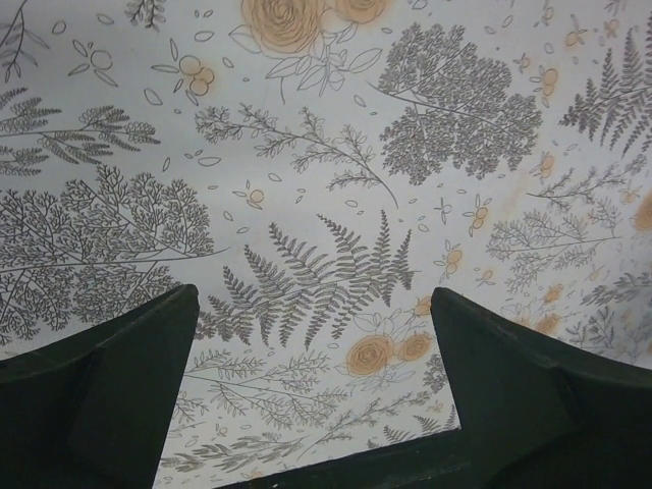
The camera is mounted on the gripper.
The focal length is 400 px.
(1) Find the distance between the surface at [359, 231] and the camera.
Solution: 25.5 cm
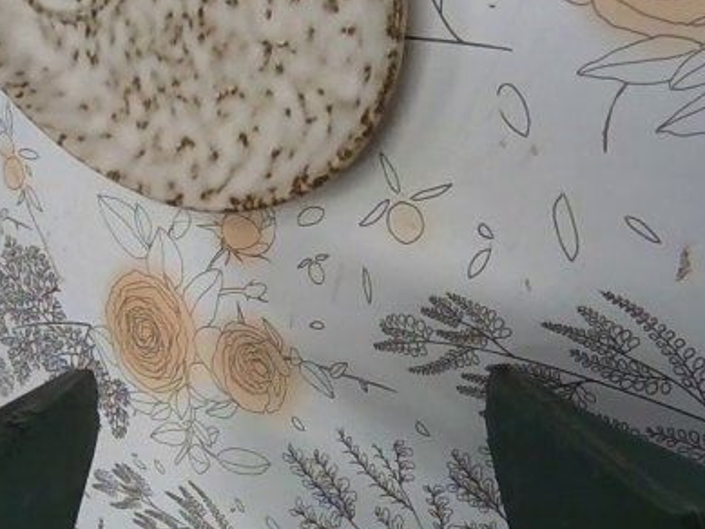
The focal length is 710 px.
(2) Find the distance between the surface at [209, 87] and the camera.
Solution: 17.2 cm
